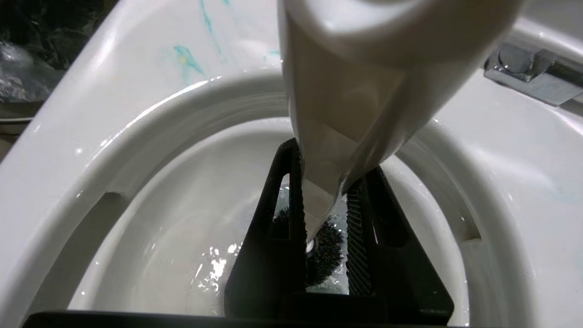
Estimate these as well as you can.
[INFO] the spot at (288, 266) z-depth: 2.9 inches.
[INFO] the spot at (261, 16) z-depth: 8.6 inches.
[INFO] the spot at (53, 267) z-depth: 7.2 inches.
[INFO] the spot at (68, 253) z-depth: 7.5 inches.
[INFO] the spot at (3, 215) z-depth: 6.7 inches.
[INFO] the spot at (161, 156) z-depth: 8.9 inches.
